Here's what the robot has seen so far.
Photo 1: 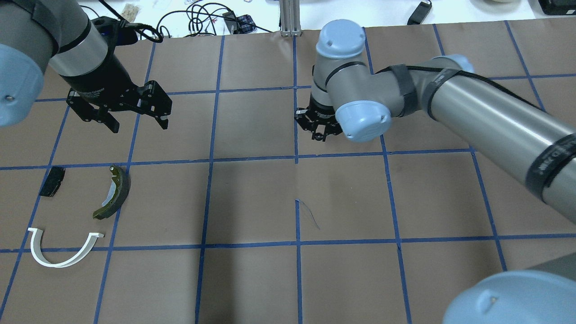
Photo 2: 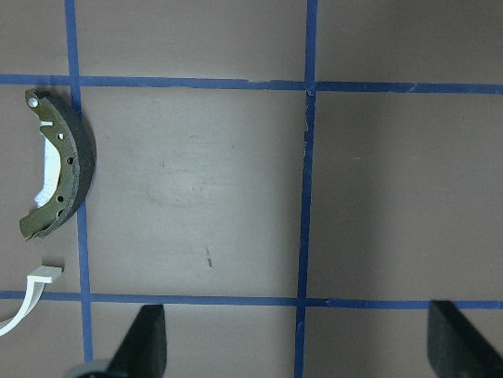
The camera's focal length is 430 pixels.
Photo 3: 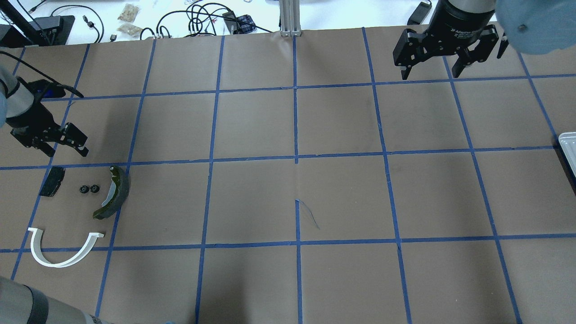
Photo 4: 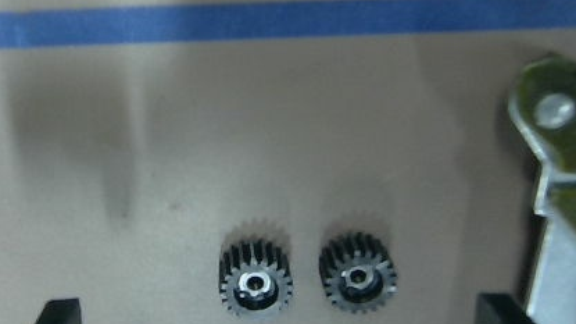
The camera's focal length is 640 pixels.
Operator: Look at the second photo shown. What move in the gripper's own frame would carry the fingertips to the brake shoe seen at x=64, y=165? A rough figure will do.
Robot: left: 21 cm; up: 2 cm; forward: 28 cm
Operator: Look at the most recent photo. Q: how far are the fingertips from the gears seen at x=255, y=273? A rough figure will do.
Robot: approximately 3 cm
